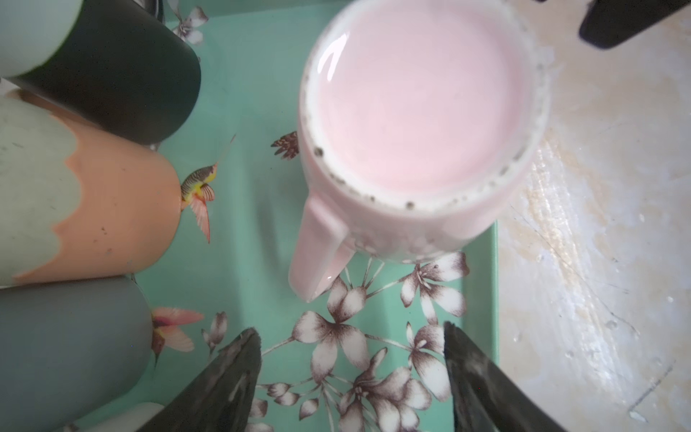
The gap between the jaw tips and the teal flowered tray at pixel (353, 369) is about 6.3 cm.
